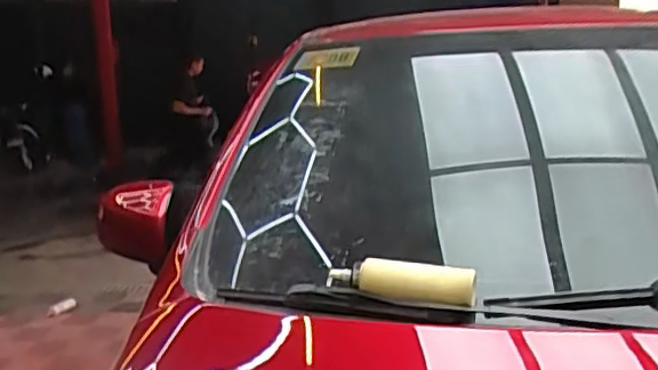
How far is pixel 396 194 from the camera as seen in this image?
1049mm

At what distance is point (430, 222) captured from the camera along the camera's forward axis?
100.6 centimetres

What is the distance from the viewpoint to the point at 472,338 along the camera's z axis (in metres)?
1.391

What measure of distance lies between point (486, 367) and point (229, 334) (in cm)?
58.5

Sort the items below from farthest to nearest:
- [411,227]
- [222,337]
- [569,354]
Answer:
[222,337] > [569,354] > [411,227]

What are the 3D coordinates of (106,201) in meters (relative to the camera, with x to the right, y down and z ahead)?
(-0.483, 0.036, 1.467)

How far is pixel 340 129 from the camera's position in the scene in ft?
4.161

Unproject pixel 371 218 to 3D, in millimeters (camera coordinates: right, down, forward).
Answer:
(67, 52, 1034)

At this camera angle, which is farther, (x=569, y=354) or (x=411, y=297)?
(x=569, y=354)

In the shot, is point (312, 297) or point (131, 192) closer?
point (312, 297)

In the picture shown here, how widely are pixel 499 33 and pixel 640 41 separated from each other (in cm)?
56.6

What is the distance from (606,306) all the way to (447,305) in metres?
0.214

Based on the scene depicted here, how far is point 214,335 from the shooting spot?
5.119ft

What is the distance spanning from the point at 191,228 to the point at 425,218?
41.1 centimetres

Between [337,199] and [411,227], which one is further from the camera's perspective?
[337,199]

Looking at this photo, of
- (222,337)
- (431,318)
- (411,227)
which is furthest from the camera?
(222,337)

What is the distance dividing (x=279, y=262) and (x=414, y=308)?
0.831ft

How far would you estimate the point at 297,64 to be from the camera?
5.270ft

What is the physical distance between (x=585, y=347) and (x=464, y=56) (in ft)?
2.659

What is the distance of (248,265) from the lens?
3.423ft

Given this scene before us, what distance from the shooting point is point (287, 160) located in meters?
1.217

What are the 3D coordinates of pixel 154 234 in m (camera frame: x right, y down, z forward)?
(-0.351, 0.100, 1.358)

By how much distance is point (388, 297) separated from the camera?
2.873 ft
